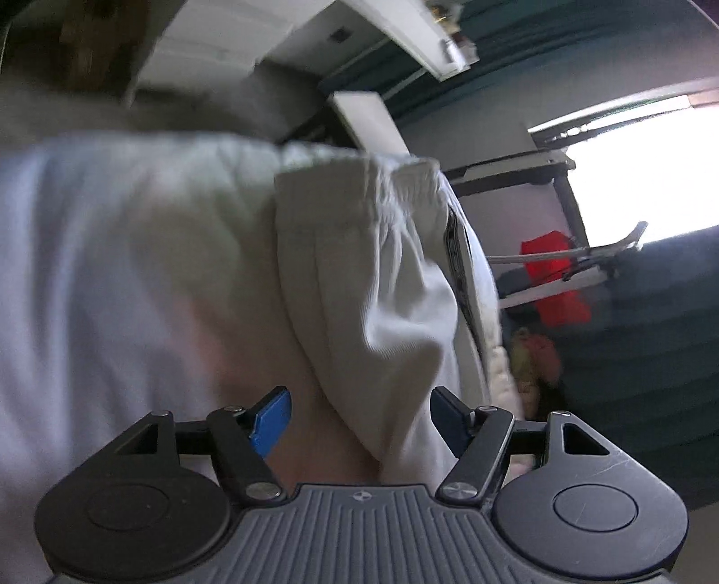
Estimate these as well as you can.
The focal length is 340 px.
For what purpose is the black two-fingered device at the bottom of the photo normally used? Grasping and holding objects.
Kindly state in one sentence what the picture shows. The picture shows a gripper positioned in front of a light grey cloth item lying on a fabric-covered surface in a room with a bright window.
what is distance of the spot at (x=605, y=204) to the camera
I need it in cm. 127.4
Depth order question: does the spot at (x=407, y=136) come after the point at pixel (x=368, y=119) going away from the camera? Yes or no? Yes
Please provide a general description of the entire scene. A black gripper with two fingers extends over a surface covered in pale, patterned fabric, on which a light grey piece of cloth or clothing is lying. The view is tilted, and a bright window, dark curtains and a red item are visible in the background on the right. White furniture or panels appear near the top of the room.
